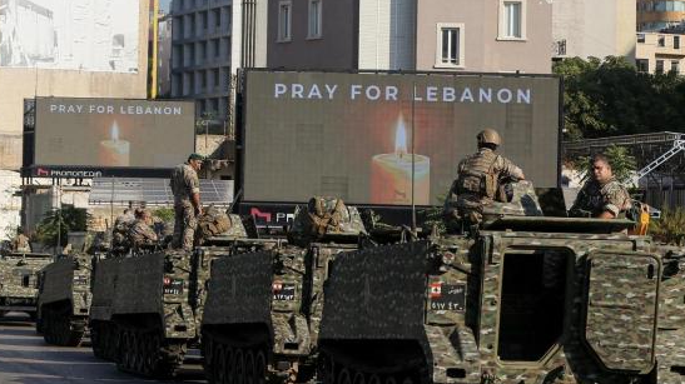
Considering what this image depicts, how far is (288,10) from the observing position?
76323 mm

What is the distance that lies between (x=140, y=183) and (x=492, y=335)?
61.1 meters

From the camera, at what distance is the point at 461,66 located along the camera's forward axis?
73.8m

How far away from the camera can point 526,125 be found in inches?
1869

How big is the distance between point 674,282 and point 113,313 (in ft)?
43.6

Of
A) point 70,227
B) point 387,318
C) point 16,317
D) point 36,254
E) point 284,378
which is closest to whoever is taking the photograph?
point 387,318

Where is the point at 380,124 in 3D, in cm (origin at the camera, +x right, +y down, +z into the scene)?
(97, -174, 4721)

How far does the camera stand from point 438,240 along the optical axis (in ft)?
46.0

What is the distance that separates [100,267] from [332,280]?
37.5 ft

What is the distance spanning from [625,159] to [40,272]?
19759 mm

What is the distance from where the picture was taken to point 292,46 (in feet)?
248

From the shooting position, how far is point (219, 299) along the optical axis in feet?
70.6

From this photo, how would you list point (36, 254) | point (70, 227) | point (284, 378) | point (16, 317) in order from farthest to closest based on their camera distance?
point (70, 227) > point (16, 317) > point (36, 254) > point (284, 378)

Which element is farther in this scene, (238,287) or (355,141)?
(355,141)

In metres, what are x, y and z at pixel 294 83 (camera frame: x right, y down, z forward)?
(-1.23, -2.82, 47.53)

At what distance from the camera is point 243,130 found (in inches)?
1840

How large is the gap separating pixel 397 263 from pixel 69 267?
57.3 ft

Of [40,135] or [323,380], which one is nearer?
[323,380]

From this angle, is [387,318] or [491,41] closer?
[387,318]

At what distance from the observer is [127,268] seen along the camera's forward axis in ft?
84.5

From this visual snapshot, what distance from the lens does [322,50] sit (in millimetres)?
74518

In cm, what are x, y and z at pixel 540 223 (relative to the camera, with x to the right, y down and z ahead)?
(154, 24, 1432)

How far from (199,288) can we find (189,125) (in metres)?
54.8
